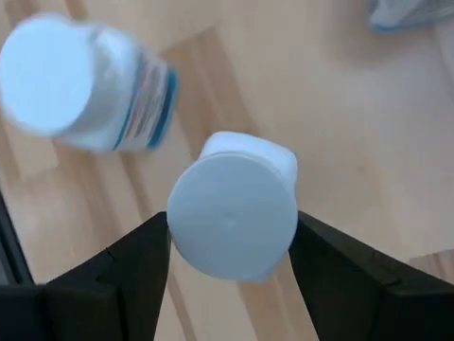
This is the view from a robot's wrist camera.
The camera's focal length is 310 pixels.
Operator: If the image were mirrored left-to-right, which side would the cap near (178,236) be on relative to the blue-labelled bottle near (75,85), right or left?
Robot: Left.
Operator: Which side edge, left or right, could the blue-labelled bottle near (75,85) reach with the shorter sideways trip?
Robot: Left.
